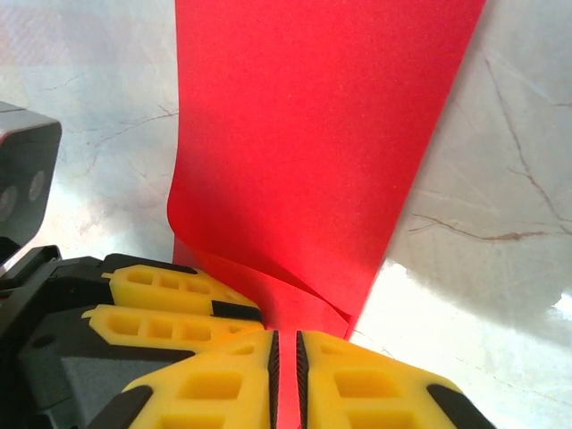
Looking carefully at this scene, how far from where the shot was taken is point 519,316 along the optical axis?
9.0 centimetres

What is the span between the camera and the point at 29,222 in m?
0.12

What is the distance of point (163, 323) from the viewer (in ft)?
0.39

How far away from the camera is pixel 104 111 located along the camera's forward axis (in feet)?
0.56

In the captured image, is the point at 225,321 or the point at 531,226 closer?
the point at 531,226

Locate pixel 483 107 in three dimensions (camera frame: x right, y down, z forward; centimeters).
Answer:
(4.6, -2.5, 7.9)

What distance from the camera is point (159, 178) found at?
0.16 metres

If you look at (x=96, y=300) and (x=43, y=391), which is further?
(x=96, y=300)

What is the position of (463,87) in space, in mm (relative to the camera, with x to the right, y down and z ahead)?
(42, -30, 80)

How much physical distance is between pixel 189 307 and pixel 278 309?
36mm

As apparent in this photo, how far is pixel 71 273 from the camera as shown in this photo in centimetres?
13.2

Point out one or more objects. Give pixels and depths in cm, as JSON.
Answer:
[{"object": "paper", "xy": [304, 135], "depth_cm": 10.9}]

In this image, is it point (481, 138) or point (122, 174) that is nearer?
point (481, 138)

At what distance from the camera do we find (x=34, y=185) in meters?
0.12

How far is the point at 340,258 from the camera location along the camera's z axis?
11.7cm

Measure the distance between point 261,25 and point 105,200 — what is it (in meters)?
0.14

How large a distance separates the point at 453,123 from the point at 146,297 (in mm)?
121

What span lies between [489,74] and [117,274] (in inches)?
5.51
